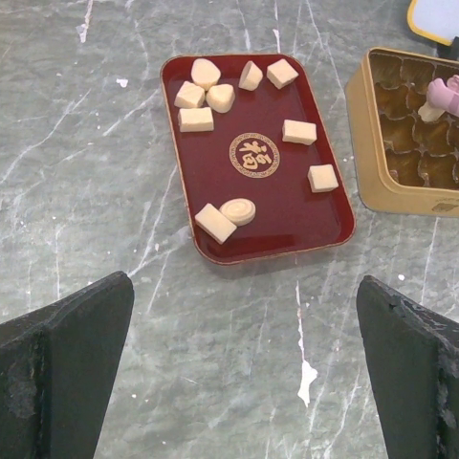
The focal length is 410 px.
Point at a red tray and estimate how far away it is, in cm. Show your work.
Location: (304, 219)
Endpoints: (178, 166), (326, 136)
Apparent span = sqrt((326 - 178)**2 + (166 - 136)**2) = 151 px
Real span ~ 16.7 cm
Depth = focal length * real span / apparent span = 410 * 16.7 / 151 = 45.3 cm
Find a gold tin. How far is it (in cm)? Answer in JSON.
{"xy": [439, 167], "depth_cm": 44.6}
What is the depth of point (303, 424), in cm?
36.3
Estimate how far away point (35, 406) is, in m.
0.085
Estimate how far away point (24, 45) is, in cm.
42.8
